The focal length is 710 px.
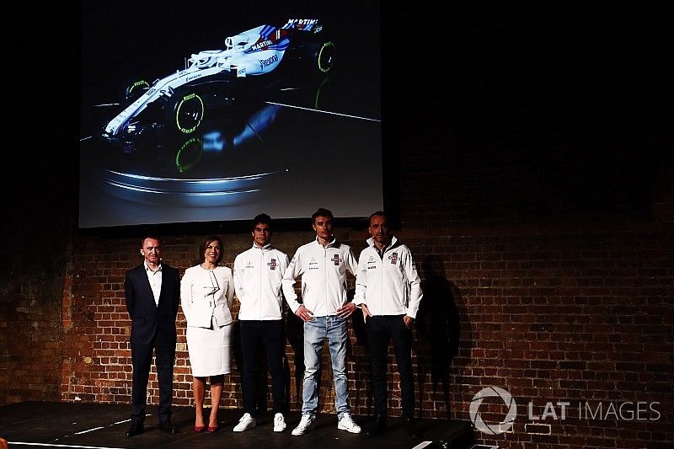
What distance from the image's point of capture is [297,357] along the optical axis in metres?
6.17

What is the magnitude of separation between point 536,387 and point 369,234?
5.93ft

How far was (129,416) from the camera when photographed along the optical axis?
6.04m

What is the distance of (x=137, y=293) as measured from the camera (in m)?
5.40

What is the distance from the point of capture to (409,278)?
5.18 meters

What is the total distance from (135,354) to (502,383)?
2.85 metres

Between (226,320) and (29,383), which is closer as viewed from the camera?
(226,320)

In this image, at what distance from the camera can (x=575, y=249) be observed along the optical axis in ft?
18.0

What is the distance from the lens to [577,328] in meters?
5.43

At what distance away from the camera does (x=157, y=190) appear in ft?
21.7

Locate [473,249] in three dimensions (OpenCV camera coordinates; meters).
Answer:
(1.12, 0.21, 5.77)

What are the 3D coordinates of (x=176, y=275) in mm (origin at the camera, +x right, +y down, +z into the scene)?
(-1253, 401, 5512)

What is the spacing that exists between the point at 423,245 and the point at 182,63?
287cm

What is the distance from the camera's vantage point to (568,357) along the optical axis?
5.43m

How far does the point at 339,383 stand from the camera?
5.16 m

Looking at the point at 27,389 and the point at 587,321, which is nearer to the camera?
the point at 587,321

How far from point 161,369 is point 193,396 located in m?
1.20

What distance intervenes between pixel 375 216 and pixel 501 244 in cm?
116

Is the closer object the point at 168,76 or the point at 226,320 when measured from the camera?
the point at 226,320

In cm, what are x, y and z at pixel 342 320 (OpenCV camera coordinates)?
(4, 71, 523)

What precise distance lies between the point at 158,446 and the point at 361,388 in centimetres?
181
